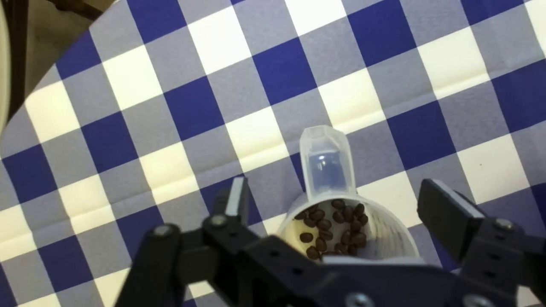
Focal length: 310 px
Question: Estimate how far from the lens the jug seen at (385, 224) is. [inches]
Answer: It's 9.6 in away.

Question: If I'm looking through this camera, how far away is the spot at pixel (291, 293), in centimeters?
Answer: I'd say 7.9 cm.

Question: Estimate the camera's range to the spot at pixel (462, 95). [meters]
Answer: Roughly 0.240 m from the viewpoint.

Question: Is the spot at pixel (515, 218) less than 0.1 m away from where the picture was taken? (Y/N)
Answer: N

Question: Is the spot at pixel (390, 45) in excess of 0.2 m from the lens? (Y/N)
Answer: Y

